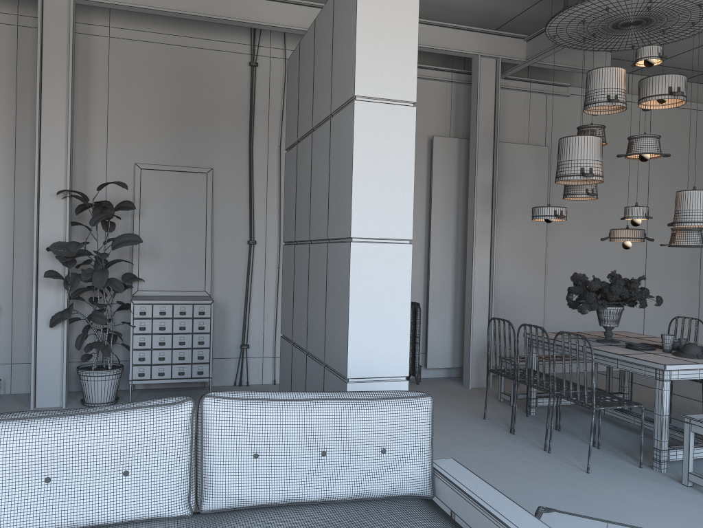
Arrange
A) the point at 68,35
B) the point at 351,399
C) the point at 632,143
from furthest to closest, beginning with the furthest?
the point at 68,35
the point at 632,143
the point at 351,399

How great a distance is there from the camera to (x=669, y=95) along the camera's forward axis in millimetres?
5417

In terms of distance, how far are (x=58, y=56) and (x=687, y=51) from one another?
25.0ft

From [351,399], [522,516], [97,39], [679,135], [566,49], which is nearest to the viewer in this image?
[522,516]

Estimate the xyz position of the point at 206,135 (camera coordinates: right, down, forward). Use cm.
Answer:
(-162, -144, 679)

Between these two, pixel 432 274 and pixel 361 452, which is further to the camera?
pixel 432 274

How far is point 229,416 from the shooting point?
2399 mm

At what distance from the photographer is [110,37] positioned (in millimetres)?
6470

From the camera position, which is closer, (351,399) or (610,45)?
(351,399)

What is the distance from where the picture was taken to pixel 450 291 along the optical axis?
24.8 feet

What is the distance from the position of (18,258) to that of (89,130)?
1.50m

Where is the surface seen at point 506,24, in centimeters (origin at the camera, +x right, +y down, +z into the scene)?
(185, -286, 729)

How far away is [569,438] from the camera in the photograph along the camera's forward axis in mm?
5198

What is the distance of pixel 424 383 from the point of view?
7.30 m

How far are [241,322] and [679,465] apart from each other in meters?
4.49

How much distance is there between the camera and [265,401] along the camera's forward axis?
2.47m

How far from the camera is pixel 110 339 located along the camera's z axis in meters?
6.05

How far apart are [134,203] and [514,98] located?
4.92 m

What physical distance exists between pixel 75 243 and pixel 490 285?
449 cm

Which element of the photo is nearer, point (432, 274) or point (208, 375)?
point (208, 375)

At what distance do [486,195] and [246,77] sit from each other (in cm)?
309

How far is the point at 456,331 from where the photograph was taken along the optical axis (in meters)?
7.58

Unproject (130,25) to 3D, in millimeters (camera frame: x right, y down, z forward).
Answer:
(-2367, -2551, 6529)
